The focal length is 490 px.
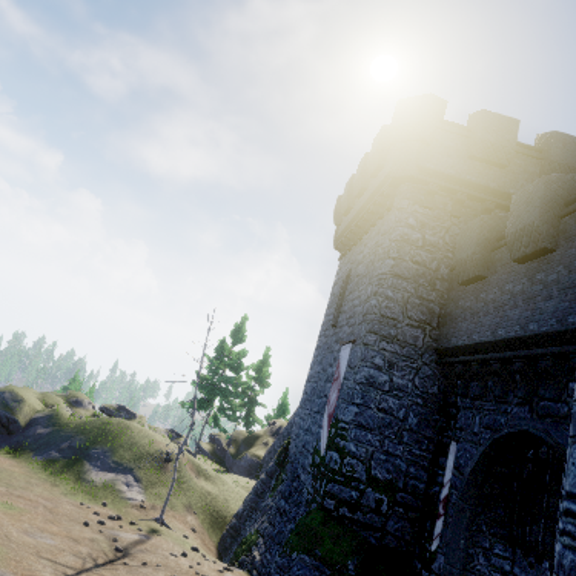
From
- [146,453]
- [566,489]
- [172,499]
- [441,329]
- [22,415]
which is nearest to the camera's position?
[566,489]

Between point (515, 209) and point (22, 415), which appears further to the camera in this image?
point (22, 415)

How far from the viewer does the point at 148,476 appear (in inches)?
963

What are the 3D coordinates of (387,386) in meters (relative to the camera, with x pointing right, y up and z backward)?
(3.00, -2.91, -16.52)

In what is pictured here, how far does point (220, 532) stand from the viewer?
25.2 m

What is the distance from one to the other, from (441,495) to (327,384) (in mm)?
6316

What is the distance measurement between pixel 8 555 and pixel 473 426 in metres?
12.3

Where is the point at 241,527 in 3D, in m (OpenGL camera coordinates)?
(-2.31, -10.65, -24.08)

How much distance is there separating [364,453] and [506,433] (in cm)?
484

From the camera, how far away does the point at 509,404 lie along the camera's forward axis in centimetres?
1300

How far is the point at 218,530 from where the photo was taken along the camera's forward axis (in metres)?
25.2

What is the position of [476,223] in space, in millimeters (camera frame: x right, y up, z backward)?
(5474, 2047, -15161)

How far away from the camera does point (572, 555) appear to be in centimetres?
585

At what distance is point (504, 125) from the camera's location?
1766 centimetres

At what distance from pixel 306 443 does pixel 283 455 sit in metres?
4.12

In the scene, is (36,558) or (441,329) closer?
(36,558)

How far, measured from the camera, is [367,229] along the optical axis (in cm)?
2154

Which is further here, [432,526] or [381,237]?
[381,237]

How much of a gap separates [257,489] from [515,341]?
52.9 ft

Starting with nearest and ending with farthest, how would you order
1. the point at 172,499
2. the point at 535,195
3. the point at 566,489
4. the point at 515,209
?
1. the point at 566,489
2. the point at 535,195
3. the point at 515,209
4. the point at 172,499

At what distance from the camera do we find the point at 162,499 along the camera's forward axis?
23.4 meters

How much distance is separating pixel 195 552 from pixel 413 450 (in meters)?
9.13

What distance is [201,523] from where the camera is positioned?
2461 cm
